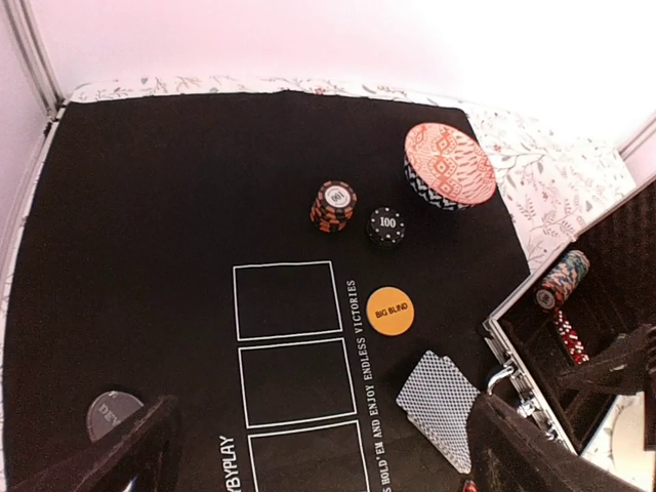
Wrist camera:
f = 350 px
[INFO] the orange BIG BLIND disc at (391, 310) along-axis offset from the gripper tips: 20.8 cm
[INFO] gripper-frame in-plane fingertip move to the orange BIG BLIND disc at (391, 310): right by 6.3 cm, then down by 11.4 cm
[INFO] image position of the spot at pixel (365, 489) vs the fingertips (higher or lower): lower
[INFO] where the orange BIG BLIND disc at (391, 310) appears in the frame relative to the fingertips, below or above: above
